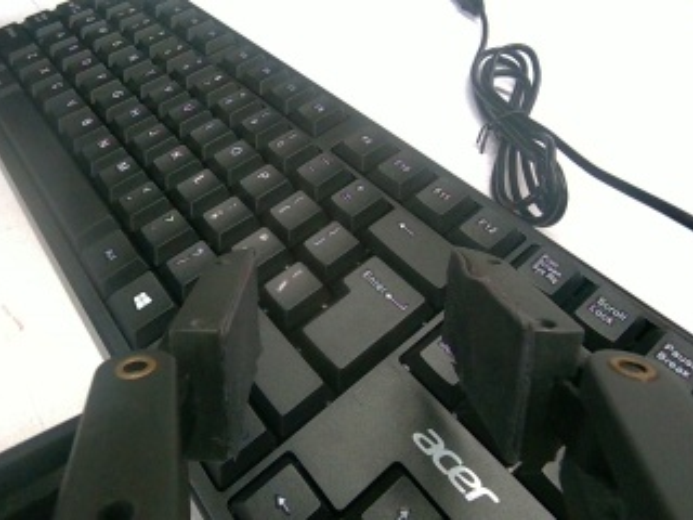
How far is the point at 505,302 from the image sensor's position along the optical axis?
78 mm

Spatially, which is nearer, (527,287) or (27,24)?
(527,287)

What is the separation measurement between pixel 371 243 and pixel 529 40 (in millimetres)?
187

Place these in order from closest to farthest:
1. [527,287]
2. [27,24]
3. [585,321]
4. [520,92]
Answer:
1. [527,287]
2. [585,321]
3. [520,92]
4. [27,24]

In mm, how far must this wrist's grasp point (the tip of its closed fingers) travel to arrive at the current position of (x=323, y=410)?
34

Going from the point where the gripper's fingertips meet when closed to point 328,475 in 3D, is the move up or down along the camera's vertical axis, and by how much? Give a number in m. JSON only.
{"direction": "down", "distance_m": 0.045}

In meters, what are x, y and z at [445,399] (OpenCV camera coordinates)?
(0.025, 0.036, 0.125)

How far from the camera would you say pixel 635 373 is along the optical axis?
0.066 metres

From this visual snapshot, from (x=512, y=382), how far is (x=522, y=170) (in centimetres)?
13.6

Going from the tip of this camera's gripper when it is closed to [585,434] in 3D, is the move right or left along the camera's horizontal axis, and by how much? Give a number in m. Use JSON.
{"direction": "right", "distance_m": 0.032}

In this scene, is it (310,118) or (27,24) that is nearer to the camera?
(310,118)

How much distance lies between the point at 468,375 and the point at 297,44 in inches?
9.10

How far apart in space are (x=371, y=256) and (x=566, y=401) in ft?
0.285

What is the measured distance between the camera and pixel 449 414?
0.400ft

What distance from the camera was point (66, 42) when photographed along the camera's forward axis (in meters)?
0.233

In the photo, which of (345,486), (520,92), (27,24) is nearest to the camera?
(345,486)

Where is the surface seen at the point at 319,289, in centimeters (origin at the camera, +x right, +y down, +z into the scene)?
(-0.8, 0.9, 14.0)

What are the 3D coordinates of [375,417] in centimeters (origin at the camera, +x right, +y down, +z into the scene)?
(0.7, 4.0, 12.1)

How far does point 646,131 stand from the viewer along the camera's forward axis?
219 millimetres

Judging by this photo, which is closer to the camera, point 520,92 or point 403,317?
point 403,317

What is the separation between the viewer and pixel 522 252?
0.491 ft

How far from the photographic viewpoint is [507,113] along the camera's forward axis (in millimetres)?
206

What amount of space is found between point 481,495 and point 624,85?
0.714 feet

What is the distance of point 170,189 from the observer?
0.553 ft

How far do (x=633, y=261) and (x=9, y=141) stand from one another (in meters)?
0.254

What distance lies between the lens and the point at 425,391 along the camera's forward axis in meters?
0.125

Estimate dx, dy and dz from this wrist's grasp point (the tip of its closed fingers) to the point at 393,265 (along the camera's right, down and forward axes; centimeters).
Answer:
(1.4, -0.5, 3.6)
